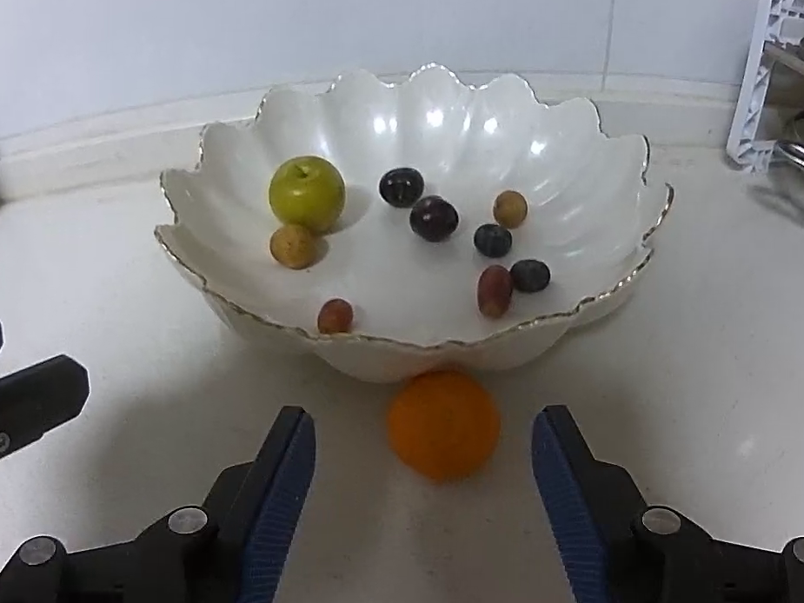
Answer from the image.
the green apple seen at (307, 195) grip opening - 47 mm
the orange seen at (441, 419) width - 44 mm
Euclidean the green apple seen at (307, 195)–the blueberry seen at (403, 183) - 67 mm
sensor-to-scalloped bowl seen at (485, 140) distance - 386 mm
